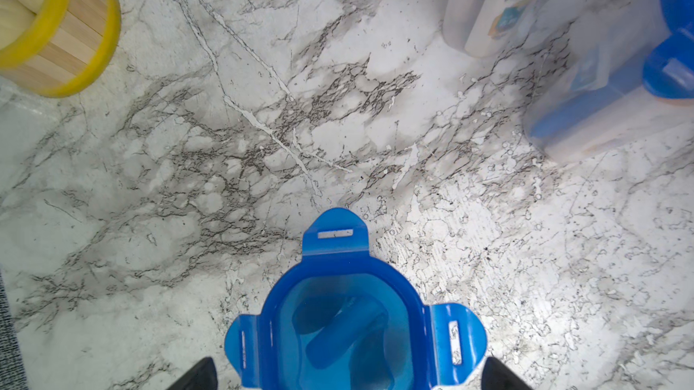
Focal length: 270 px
Input: is the basket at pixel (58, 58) on the gripper's right side
Output: no
Input: Find: distance between gripper tips and the blue lid at pixel (346, 352). Answer in millimeters.
Output: around 27 millimeters
Input: camera image wise should i go up or down to be aiming at the basket
Output: up
Input: What's the camera depth reading for the basket (millimeters)?
Output: around 283 millimeters
